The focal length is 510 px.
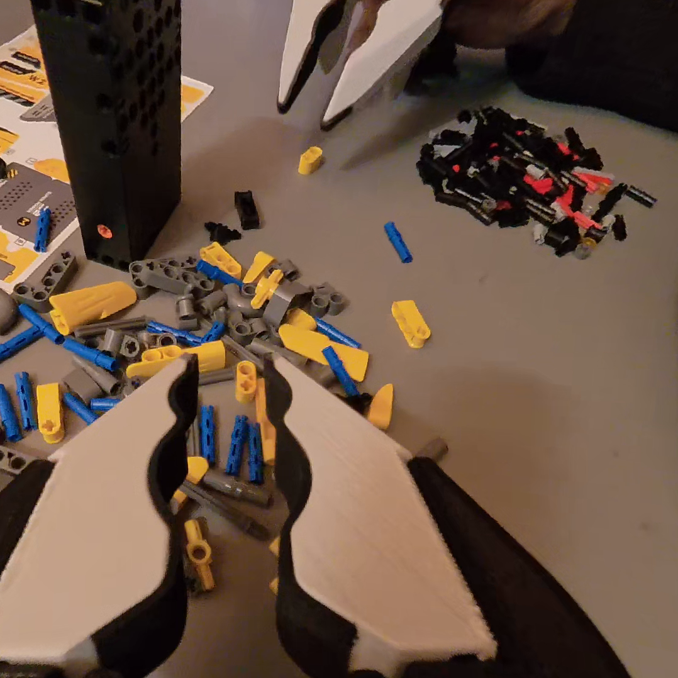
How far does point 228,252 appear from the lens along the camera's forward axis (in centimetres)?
24.5

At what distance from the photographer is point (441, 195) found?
0.301 m

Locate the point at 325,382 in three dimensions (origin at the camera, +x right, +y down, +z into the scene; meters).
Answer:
(-0.009, 0.019, 0.206)

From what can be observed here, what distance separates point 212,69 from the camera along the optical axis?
1.101ft

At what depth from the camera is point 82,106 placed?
16.6 cm

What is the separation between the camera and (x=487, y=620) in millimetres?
68

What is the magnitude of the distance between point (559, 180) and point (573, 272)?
0.061m

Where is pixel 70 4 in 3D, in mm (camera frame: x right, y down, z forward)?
(-79, -94, 146)

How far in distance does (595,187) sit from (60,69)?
288mm

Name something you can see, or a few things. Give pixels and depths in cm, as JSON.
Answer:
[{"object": "tall black perforated block", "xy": [116, 101], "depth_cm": 16.6}]

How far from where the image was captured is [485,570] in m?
0.076

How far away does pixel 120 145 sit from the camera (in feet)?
0.582

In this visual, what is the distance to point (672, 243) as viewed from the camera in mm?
326
